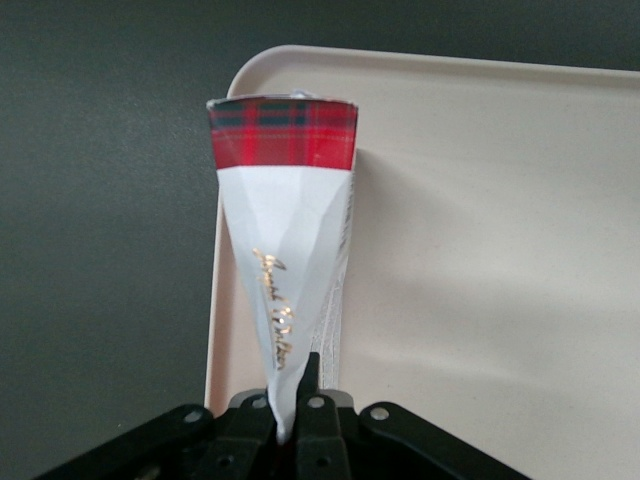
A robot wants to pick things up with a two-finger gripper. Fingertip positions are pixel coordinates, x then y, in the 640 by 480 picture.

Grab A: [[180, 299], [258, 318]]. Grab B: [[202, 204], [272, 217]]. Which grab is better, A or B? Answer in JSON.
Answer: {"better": "A", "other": "misses"}

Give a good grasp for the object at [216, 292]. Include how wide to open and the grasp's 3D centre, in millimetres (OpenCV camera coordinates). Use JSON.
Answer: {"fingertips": [[195, 315], [244, 319]], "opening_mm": 28, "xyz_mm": [-58, 41, 220]}

